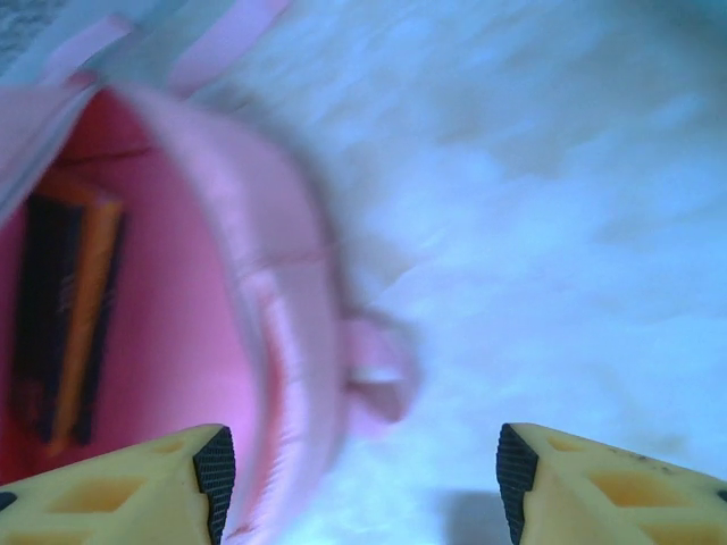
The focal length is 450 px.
sensor-to-books seen at (68, 328) distance (cm): 30.8
the surface at (76, 304) camera depth (cm): 30.7
distance from camera to the surface at (603, 85) (cm): 18.9
the surface at (76, 304) to the books seen at (68, 328) straight line (cm): 1.8
the surface at (98, 242) vs the surface at (427, 105) nearer camera: surface at (427, 105)
depth of the surface at (524, 64) (cm): 20.8
estimated 3D distance, the surface at (524, 64) to the surface at (427, 105) (cm): 5.1
the surface at (431, 106) depth value (cm): 23.5
